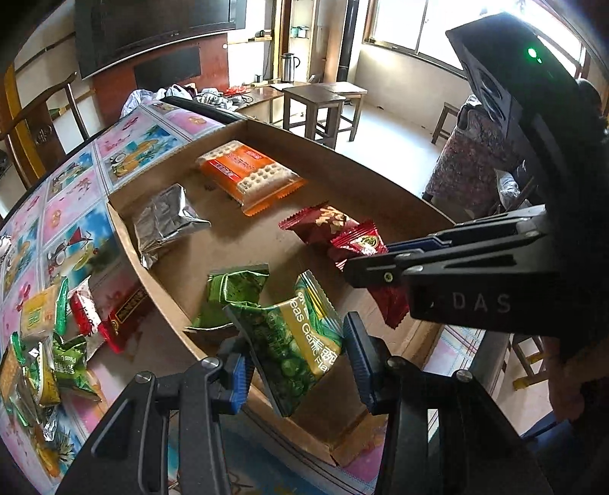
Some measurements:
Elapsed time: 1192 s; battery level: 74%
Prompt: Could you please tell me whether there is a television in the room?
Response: Yes, there is a television in the background.

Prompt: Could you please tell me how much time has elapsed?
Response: The elapsed time is 1192 s.

Prompt: Distance from the crumpled green packet near (232, 293) to the silver packet near (164, 221)? No need to be exact.
Response: 4 inches

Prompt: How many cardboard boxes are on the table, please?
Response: One cardboard box.

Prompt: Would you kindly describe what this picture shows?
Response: Black grippers are handling small snack packets in and around an open container on a table with a colorful cloth, with a living space in the background.

Prompt: Find out if the crumpled green packet near (232, 293) is farther than 7 inches from the camera
Write 1 for yes and 0 for no.
Response: 0

